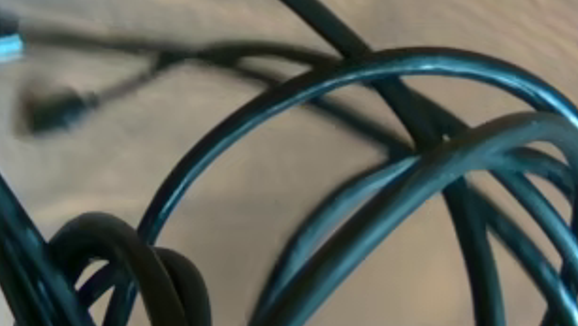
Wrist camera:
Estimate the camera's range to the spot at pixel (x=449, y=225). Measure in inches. 19.0 in
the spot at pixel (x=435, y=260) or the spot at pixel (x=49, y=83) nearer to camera the spot at pixel (x=49, y=83)
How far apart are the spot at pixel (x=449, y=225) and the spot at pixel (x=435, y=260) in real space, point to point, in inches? 1.2 in
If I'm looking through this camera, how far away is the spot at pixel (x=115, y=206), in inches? 10.9 in
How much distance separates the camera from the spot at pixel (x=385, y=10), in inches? 13.8 in
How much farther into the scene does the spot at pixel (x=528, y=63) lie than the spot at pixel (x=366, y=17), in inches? 5.1 in
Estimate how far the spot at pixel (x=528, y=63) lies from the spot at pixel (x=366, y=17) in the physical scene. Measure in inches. 7.3 in
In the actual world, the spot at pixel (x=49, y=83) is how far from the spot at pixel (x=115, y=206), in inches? 2.7 in
